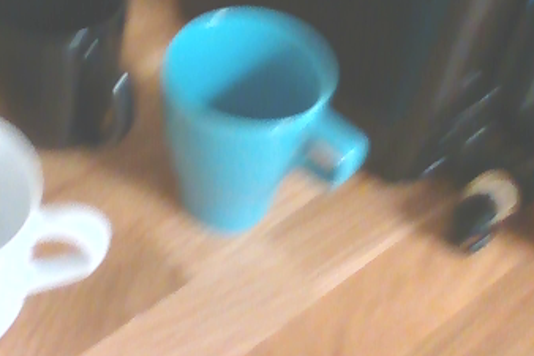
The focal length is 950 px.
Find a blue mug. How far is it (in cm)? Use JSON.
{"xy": [250, 78], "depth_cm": 51.0}
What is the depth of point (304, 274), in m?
0.512
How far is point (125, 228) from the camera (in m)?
0.523
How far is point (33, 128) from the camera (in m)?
0.534
